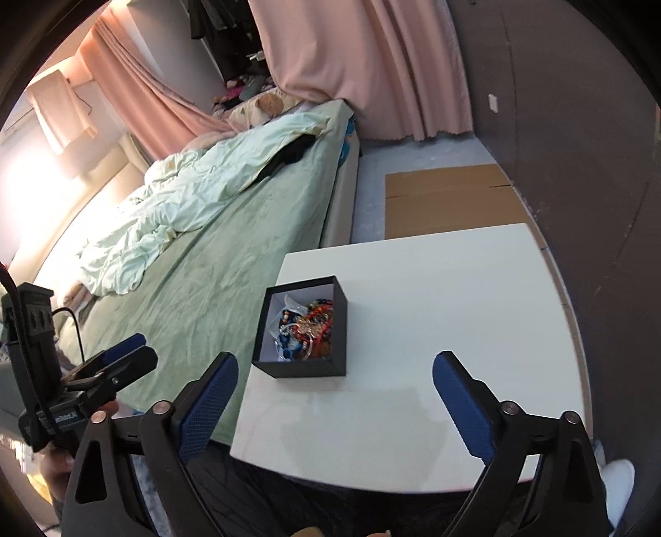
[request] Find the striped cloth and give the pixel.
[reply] This photo doesn't show any striped cloth.
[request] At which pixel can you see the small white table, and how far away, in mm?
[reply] (434, 331), 298 mm
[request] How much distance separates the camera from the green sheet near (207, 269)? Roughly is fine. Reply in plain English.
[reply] That's 565 mm.
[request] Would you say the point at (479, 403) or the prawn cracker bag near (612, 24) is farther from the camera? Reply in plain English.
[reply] I can't see the prawn cracker bag here.
